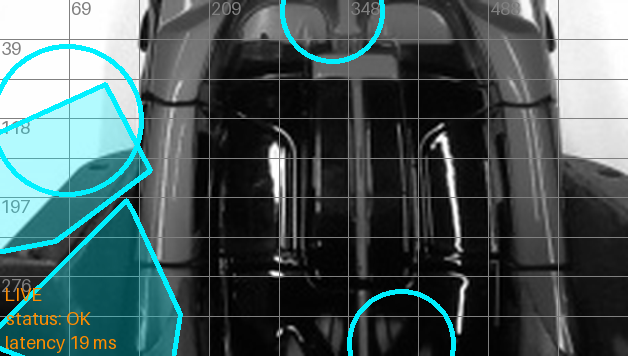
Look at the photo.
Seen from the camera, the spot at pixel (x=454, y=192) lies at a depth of 0.076 metres.
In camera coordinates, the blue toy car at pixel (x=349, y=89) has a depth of 0.076 metres.
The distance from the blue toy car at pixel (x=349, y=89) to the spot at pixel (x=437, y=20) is 0.017 metres.
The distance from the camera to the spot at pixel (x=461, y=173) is 0.077 metres.
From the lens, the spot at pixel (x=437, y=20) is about 0.081 metres away.
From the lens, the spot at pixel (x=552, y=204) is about 0.080 metres away.
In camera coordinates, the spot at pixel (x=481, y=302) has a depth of 0.075 metres.
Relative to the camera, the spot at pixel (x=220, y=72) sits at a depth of 0.079 metres.
